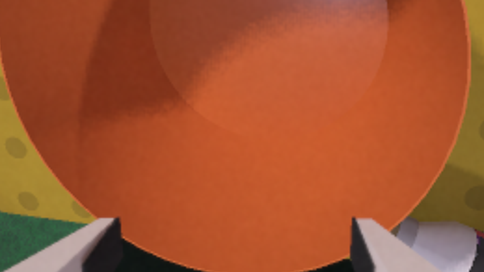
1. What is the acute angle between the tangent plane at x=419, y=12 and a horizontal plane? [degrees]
70°.
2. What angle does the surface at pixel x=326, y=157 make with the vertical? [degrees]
23°.
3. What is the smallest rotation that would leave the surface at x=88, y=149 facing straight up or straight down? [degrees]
82°.
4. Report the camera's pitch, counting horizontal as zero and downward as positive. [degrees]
62°.
